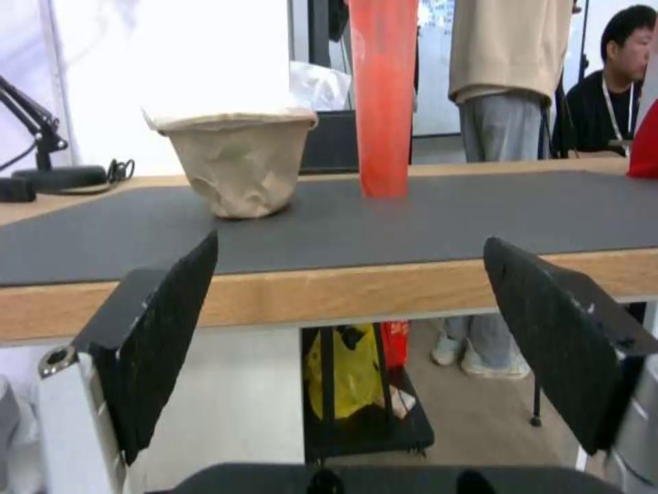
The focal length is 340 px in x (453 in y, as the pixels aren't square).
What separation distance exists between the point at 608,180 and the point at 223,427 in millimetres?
985

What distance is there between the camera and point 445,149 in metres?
2.643

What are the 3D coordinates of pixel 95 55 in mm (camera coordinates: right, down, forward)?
(-533, -333, 764)

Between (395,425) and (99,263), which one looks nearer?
(99,263)

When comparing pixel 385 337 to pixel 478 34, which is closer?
pixel 478 34

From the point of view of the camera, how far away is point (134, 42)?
2.507 ft

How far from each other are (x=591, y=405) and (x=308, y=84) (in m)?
0.680

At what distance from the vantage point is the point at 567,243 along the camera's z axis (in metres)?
0.228

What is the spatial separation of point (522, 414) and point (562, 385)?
144.8 centimetres

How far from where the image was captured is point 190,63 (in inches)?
30.63

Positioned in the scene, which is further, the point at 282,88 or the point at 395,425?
the point at 395,425

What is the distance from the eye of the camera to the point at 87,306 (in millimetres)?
197

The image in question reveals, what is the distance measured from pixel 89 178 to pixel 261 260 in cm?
58.5

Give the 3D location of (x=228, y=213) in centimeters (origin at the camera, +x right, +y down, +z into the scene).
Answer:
(-8.9, -2.4, 30.5)

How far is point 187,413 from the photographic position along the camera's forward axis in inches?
37.57

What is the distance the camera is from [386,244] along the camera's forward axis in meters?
0.238

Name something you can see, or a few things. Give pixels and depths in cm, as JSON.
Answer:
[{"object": "bowl", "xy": [236, 164], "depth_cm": 27.6}, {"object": "cup", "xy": [382, 95], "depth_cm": 36.2}]

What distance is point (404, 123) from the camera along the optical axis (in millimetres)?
377
